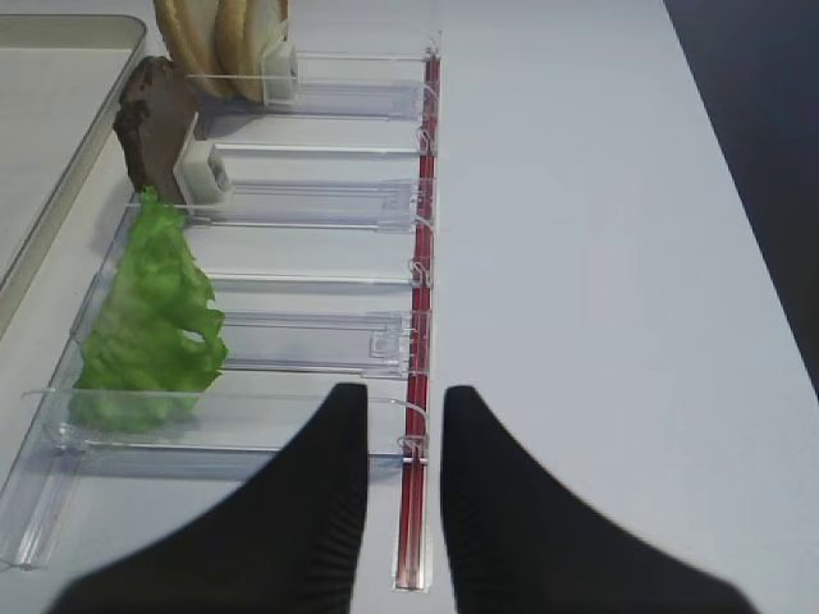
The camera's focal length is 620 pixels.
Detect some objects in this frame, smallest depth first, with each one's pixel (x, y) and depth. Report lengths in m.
green lettuce leaf: [156, 329]; 0.280 m
bread slice: [187, 27]; 0.394 m
bread slice: [245, 28]; 0.394 m
clear acrylic rack: [310, 212]; 0.401 m
white tray: [63, 77]; 0.489 m

